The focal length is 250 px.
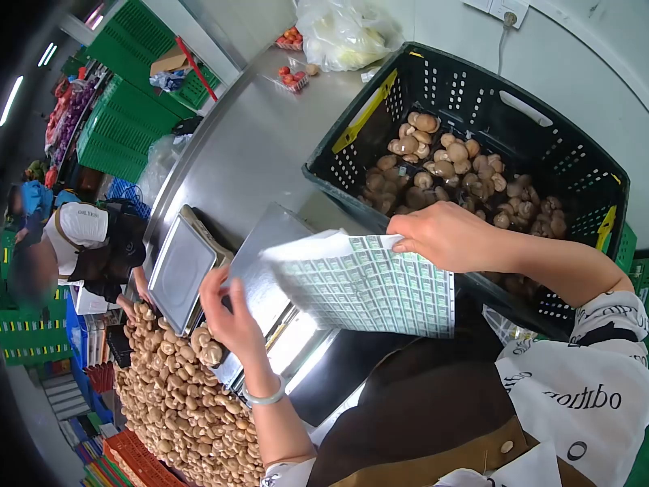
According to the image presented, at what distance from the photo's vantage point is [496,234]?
0.683ft

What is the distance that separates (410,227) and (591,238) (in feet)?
1.485

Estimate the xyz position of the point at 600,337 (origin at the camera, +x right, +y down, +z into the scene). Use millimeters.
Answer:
(294, 107, 126)

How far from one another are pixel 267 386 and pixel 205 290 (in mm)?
156

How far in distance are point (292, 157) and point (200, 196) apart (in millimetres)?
362

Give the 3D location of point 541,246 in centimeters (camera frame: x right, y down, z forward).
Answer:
(22.6, 0.4, 18.9)

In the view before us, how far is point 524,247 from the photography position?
0.646 feet

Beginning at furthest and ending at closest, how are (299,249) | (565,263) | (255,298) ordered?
1. (255,298)
2. (299,249)
3. (565,263)

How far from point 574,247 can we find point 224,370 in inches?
28.13

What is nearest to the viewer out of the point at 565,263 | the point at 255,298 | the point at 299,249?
the point at 565,263

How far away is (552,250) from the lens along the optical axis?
184 millimetres

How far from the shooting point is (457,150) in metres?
0.522

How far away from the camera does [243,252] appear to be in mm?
539

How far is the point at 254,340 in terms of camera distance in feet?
0.953

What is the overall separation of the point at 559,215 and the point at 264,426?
2.397 ft

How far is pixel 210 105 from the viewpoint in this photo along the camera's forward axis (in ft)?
3.611

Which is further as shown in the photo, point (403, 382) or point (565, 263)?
point (403, 382)

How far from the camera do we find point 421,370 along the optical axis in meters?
0.334

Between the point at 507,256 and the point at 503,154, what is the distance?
0.449 metres

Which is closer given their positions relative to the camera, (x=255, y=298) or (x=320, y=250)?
(x=320, y=250)

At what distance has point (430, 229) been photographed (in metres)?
0.229

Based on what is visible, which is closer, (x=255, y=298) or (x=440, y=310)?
(x=440, y=310)

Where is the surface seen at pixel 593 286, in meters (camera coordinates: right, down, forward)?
(0.324, 0.055, 0.165)
